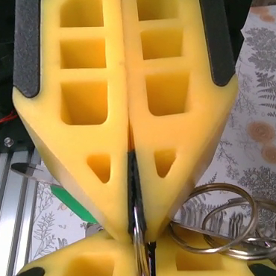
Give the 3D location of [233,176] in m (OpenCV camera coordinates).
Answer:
(0.125, 0.050, 0.383)

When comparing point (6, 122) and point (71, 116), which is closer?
point (71, 116)

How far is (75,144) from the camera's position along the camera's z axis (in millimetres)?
61

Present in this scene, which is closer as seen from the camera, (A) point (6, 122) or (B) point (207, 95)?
(B) point (207, 95)

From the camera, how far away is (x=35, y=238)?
13.70 inches

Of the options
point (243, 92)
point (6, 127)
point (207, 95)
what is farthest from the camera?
point (243, 92)

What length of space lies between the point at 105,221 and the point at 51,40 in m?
0.042

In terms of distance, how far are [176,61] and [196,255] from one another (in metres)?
0.048

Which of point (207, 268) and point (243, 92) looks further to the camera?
point (243, 92)

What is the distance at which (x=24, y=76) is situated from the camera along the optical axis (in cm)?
6.5

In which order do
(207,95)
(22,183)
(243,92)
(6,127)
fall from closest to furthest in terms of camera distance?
(207,95) → (22,183) → (6,127) → (243,92)

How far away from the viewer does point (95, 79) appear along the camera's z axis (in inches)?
2.54

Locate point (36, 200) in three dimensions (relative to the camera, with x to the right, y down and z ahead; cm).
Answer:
(-13.0, 8.0, 37.8)

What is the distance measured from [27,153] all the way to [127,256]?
0.393 m

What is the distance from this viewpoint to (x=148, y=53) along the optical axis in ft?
0.237

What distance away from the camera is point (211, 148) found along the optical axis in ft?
0.227

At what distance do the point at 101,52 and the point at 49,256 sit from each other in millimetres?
50

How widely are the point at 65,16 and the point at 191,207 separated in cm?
32.2

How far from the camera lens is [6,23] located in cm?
10.7

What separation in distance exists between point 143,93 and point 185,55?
1.4 centimetres

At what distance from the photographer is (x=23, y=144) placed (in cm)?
42.8

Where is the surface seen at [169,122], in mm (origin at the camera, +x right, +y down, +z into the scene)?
(7, -3, 63)

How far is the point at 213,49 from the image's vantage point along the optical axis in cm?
6.7
